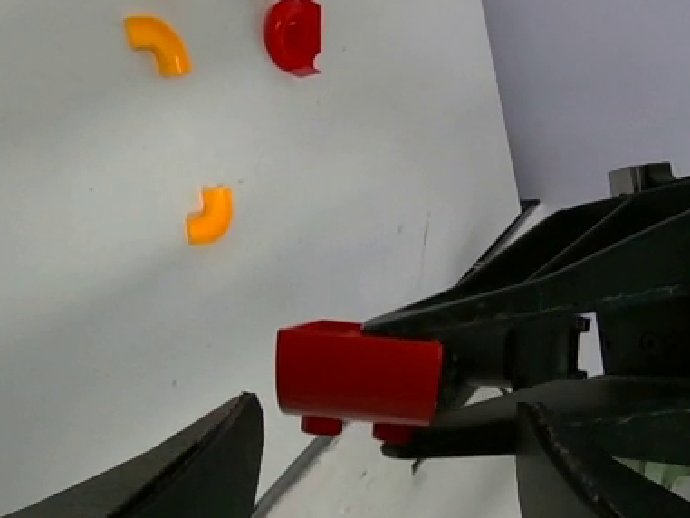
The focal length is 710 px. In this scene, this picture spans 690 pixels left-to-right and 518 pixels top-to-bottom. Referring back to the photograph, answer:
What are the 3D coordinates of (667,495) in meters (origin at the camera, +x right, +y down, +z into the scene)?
(0.043, 0.031, 0.088)

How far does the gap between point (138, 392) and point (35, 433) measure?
6.2 cm

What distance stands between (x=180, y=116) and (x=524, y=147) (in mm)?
541

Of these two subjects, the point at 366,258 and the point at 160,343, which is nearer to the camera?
the point at 160,343

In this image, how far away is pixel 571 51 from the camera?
0.790 meters

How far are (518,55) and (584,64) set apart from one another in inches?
3.03

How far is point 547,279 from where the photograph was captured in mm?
148

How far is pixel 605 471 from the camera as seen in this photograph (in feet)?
0.315

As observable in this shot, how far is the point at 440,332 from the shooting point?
0.504 ft

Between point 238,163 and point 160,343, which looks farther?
point 238,163

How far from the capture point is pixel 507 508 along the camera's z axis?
32.53 inches

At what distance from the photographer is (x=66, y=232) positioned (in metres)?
0.373

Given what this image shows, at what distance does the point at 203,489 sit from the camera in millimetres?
108

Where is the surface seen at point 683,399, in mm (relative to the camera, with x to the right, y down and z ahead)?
(74, 30, 146)

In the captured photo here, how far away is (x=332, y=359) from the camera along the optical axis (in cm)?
13.9

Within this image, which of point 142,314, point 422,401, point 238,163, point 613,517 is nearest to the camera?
point 613,517

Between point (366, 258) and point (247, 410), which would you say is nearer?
point (247, 410)

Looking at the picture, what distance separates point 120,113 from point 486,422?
313 mm

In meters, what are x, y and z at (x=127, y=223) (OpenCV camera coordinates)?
(-0.118, -0.018, 0.403)

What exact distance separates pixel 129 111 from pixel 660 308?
31.7 cm

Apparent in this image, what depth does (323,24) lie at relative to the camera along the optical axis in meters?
0.551

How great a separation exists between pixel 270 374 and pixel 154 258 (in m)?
0.121

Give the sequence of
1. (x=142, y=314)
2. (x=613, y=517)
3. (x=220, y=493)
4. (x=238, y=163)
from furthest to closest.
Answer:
(x=238, y=163), (x=142, y=314), (x=220, y=493), (x=613, y=517)
